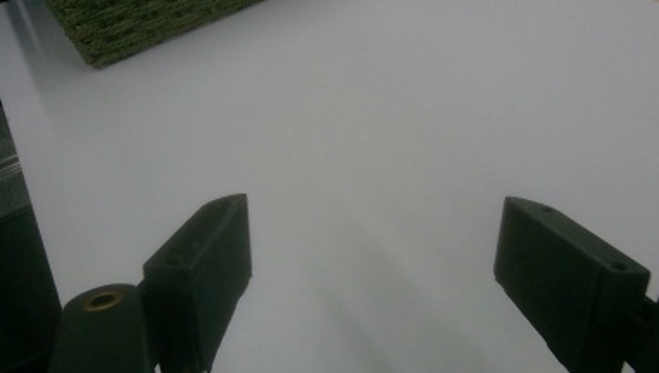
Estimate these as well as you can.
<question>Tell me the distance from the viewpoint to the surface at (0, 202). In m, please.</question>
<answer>1.11 m.</answer>
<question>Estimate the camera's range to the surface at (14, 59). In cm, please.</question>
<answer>34 cm.</answer>
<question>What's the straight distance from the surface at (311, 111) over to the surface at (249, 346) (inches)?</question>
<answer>6 in.</answer>
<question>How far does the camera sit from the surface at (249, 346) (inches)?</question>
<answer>7 in.</answer>
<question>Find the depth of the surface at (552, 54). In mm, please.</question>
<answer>290 mm.</answer>
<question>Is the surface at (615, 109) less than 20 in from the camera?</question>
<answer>Yep.</answer>
